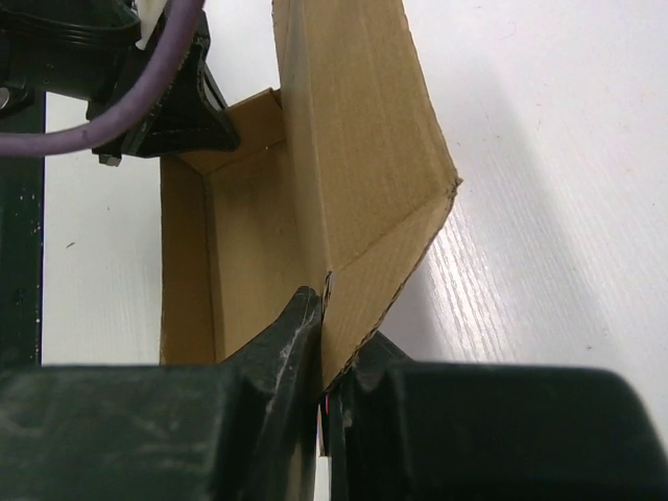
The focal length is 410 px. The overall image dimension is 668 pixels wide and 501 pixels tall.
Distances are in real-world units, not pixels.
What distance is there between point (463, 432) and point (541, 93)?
0.30 meters

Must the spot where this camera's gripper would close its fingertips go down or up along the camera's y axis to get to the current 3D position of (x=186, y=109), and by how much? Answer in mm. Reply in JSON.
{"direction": "up", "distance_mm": 98}

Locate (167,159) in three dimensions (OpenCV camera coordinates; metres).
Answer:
(-0.117, -0.063, 0.292)

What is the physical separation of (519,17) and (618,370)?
247mm

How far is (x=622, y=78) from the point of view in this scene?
0.26 meters

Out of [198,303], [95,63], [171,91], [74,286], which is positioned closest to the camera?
[95,63]

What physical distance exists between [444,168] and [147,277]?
11.84 inches

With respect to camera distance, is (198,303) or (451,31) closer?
(198,303)

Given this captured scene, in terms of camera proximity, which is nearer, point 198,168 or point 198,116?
point 198,116

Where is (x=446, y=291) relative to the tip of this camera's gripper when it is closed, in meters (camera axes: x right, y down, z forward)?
(0.073, 0.009, 0.103)

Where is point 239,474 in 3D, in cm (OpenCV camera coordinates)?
(-0.8, 1.9, 3.4)

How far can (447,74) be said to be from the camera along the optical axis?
0.30 meters

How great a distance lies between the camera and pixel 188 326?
26.2 cm

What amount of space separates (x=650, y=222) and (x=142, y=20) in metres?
0.29

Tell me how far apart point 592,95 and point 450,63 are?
97 mm

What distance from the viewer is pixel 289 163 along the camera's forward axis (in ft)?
1.00

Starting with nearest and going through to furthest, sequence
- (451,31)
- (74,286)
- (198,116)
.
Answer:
1. (198,116)
2. (451,31)
3. (74,286)

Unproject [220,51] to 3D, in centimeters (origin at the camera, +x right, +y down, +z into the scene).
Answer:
(-10.1, -17.8, 37.1)

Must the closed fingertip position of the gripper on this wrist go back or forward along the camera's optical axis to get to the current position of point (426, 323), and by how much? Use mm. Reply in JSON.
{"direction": "forward", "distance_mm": 101}

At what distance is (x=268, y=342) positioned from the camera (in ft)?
0.30

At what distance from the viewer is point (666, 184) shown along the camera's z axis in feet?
0.77

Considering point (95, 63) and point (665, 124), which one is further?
point (665, 124)

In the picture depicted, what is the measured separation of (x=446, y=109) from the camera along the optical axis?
11.41 inches

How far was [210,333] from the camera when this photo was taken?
281mm

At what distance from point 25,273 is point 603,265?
443 millimetres

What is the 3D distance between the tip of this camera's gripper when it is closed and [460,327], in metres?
0.13

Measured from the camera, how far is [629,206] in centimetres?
23.7
